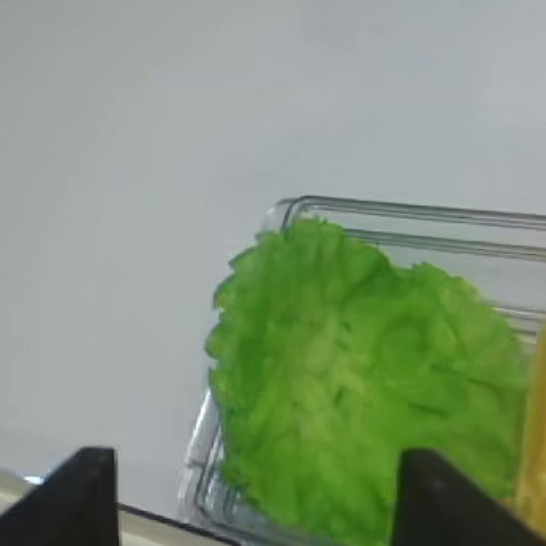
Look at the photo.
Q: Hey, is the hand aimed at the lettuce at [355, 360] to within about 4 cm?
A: No.
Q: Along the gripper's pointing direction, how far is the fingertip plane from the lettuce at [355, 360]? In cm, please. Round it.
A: 18 cm.
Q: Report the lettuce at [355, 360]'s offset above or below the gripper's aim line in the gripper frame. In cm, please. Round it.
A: 5 cm down.
